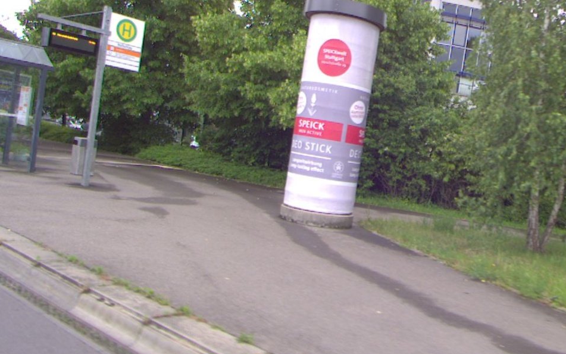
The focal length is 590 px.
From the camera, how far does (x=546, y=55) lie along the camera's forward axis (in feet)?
29.8

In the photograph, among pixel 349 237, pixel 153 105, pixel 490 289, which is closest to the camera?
pixel 490 289

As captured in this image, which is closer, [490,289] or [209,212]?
[490,289]

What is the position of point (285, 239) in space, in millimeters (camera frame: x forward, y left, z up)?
(9092, -71, -914)

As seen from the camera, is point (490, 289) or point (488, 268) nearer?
point (490, 289)

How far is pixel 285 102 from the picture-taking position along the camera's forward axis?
18325 mm

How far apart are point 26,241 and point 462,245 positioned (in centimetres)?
713

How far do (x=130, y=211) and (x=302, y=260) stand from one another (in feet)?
11.8

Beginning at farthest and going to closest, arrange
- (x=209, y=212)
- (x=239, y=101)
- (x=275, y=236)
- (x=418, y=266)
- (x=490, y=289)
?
(x=239, y=101) → (x=209, y=212) → (x=275, y=236) → (x=418, y=266) → (x=490, y=289)

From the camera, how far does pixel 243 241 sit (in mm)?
8486

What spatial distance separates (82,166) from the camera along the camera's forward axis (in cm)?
1248

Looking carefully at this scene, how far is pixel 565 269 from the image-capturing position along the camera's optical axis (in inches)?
340

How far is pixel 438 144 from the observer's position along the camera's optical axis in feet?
63.3

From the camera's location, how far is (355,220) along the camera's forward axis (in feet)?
43.6

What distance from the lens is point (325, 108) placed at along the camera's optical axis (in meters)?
11.1

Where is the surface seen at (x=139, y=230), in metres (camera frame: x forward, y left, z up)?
(8.39, 1.87, -0.69)

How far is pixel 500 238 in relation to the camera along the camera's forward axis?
11.4 meters

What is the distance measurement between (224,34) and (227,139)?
13.1 ft

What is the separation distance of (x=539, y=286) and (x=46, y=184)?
30.8 ft

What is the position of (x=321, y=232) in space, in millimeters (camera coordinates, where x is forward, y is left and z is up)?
(10457, -691, -941)

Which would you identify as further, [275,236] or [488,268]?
[275,236]

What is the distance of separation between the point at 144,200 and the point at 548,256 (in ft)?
24.6

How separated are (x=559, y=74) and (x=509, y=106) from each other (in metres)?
1.53
